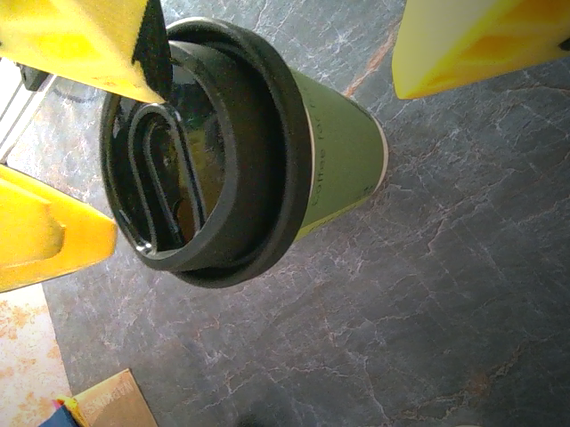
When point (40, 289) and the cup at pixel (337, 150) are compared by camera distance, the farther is point (40, 289).
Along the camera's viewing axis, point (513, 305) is 0.164 meters out.
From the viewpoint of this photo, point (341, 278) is 0.217 meters away.
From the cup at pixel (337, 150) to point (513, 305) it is 0.117 meters.
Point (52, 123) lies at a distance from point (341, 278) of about 0.409 meters.
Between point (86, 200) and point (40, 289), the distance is 0.276 meters.
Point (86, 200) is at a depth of 0.396 meters.
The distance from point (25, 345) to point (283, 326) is 0.500 meters.
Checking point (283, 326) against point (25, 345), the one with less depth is point (283, 326).
